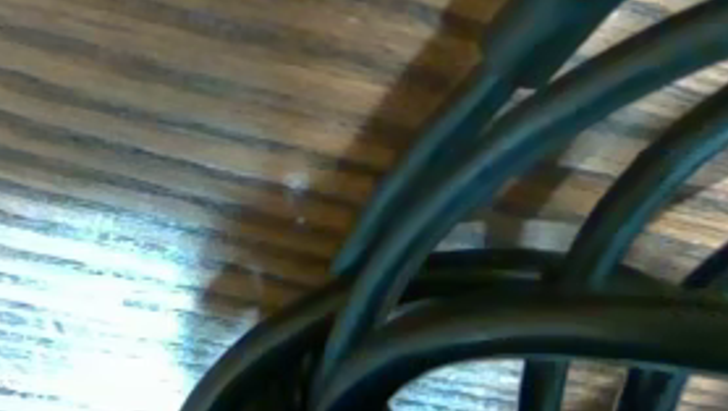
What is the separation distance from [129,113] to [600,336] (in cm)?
4.3

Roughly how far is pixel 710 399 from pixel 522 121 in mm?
51

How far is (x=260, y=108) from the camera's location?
7.5 centimetres

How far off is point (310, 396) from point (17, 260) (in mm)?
32

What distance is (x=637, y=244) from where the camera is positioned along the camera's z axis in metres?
0.084

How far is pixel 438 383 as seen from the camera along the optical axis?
0.316ft

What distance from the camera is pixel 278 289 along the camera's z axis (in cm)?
8.8

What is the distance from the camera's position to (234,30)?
0.230ft

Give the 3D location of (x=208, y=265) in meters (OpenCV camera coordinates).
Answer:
(-0.016, 0.006, 0.086)

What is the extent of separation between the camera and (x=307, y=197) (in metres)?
0.081

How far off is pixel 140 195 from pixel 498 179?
0.033 metres

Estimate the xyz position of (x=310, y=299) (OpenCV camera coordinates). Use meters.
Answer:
(-0.005, 0.009, 0.086)

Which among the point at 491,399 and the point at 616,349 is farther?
the point at 491,399

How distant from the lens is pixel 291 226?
3.26 inches

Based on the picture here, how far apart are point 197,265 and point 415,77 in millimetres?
30

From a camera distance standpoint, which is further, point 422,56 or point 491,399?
point 491,399

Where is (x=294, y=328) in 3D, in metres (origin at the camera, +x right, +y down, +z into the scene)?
(-0.007, 0.012, 0.086)

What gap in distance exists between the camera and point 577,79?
6.6 cm

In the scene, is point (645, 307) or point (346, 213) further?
point (346, 213)

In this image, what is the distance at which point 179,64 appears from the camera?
72 millimetres

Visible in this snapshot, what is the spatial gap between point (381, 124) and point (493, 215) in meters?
0.014
